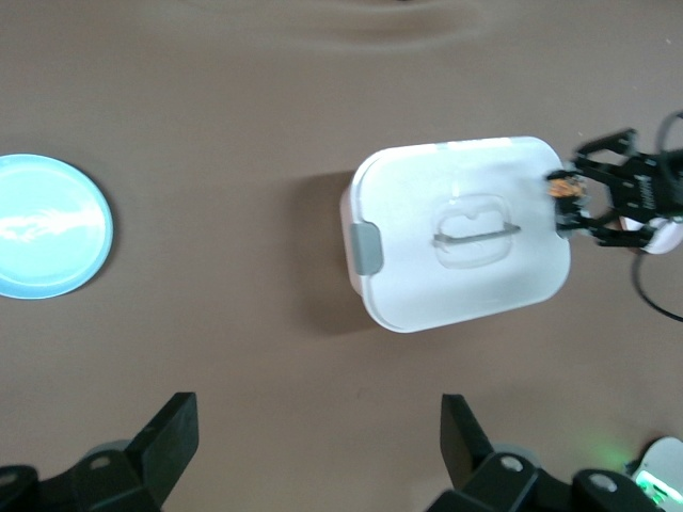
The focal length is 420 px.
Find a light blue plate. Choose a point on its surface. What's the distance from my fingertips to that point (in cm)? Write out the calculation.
Where the fingertips would meet: at (318, 416), depth ≈ 16.4 cm
Light blue plate: at (56, 216), depth ≈ 54.2 cm
Ahead = object depth - fingertip depth = 54.2 - 16.4 = 37.8 cm
Right of the fingertips ≈ -37.1 cm
Down from the fingertips ≈ -12.1 cm
Total distance = √(ahead² + right² + down²) = √(37.8² + (-37.1)² + (-12.1)²) = 54.3 cm
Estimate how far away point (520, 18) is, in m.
0.728
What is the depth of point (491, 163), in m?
0.557
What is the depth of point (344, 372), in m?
0.682
